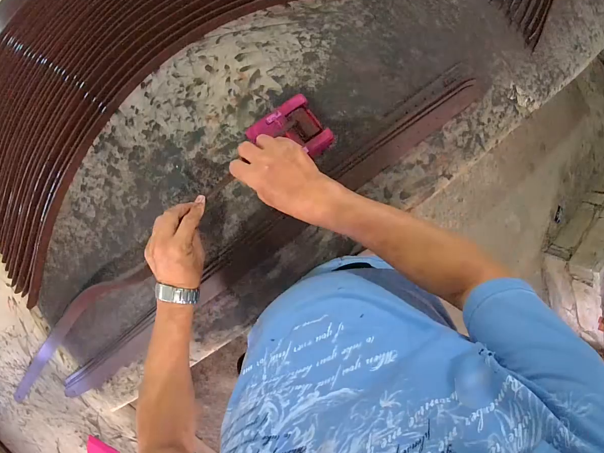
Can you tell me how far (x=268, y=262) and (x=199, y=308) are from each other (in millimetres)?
159

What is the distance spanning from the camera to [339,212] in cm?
36.3

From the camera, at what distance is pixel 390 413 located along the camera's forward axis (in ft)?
0.604

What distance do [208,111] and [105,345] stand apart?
0.528 meters

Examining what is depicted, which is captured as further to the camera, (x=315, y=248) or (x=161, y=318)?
(x=315, y=248)

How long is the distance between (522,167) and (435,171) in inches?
47.18

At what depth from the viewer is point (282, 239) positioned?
0.530 metres

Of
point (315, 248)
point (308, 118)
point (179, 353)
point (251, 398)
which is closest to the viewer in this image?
point (251, 398)

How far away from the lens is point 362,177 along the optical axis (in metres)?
0.532

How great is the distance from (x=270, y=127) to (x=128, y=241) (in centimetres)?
33.3

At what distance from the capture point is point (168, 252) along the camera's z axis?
0.368 m

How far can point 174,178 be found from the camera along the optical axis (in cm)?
51.1

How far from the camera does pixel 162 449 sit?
0.282 meters

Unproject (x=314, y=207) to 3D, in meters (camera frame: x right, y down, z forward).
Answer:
(0.015, -0.023, 0.371)

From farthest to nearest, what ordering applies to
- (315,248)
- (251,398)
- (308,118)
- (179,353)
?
(315,248)
(308,118)
(179,353)
(251,398)

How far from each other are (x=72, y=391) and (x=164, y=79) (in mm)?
771

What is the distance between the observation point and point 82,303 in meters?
0.528

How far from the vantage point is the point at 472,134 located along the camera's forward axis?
20.61 inches

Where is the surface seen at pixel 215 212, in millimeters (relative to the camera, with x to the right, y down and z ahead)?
(-149, -25, 523)

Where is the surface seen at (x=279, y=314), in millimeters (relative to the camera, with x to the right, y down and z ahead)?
(-26, 105, 362)

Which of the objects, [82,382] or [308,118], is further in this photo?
[82,382]

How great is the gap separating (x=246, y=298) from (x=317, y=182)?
0.270 m
